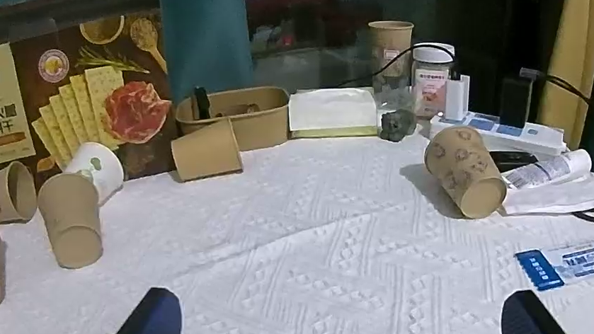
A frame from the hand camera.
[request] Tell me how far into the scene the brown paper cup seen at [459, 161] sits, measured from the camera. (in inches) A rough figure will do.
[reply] ~17 inches
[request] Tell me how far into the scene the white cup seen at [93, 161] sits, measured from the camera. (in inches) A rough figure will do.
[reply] ~18 inches
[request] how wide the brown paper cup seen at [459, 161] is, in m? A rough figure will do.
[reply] ~0.06 metres
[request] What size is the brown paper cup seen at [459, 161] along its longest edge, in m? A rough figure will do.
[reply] ~0.10 metres
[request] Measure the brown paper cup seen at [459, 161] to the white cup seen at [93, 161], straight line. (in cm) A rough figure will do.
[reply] ~41 centimetres
